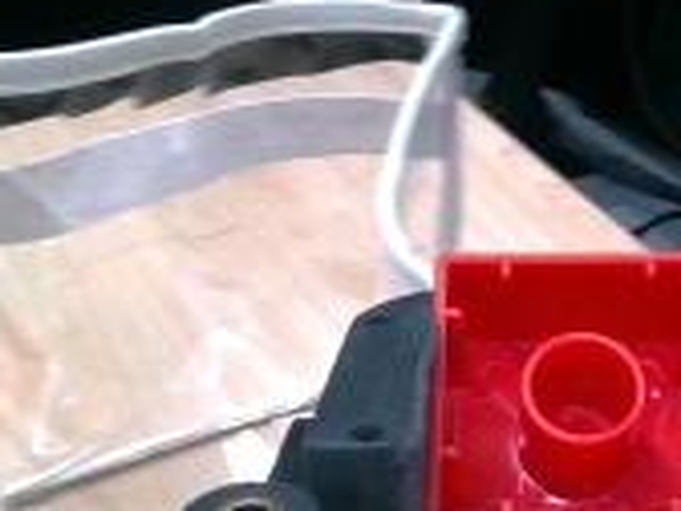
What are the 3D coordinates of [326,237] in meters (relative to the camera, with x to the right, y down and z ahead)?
(-0.006, -0.010, 0.536)

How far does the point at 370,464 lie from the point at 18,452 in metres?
0.370

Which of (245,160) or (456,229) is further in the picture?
(456,229)

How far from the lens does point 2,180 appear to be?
0.265 meters

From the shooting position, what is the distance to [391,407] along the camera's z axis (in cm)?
7.9

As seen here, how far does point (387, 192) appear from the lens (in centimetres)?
22.6

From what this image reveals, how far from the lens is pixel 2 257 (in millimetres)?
513

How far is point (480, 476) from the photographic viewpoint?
94 mm

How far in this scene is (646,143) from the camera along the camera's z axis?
1.817 metres

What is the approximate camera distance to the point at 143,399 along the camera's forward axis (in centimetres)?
43.2

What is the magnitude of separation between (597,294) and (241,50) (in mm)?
205

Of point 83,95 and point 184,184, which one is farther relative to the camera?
point 184,184

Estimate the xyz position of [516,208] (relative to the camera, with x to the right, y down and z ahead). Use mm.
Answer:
(116, -30, 567)

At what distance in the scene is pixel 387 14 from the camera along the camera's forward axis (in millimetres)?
303

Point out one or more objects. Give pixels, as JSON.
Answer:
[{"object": "red brick", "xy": [585, 415]}]

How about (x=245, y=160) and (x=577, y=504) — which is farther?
(x=245, y=160)

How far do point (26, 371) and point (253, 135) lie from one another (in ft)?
0.646

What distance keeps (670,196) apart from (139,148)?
5.424ft
